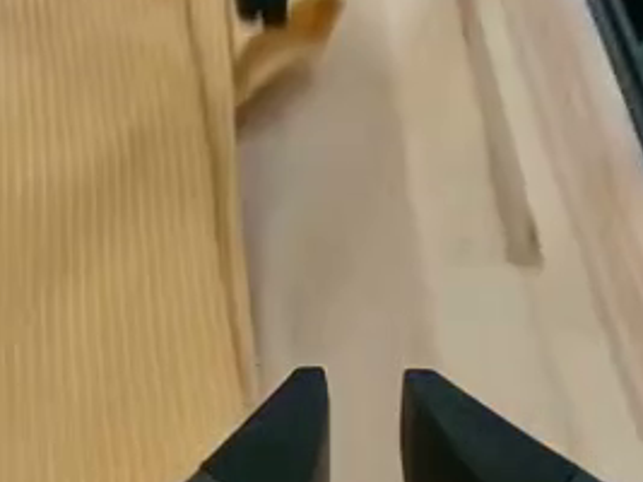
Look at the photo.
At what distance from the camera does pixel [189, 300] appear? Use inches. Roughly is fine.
9 in
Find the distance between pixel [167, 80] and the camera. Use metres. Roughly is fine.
0.26 m
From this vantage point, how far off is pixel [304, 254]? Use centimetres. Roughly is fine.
25 cm
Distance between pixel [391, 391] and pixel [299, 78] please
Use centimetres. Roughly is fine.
13 cm
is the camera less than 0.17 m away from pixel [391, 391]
No
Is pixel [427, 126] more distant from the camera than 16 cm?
Yes
